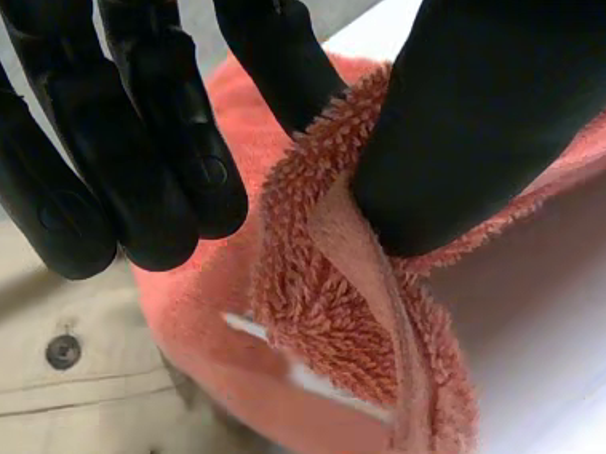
Point (48, 365) is at a depth of 265mm.
Measured from the camera, point (170, 119) is 130mm away.
The z-distance from the camera to point (66, 445) is 226mm.
The camera's distance to point (87, 334) comes out to 273mm.
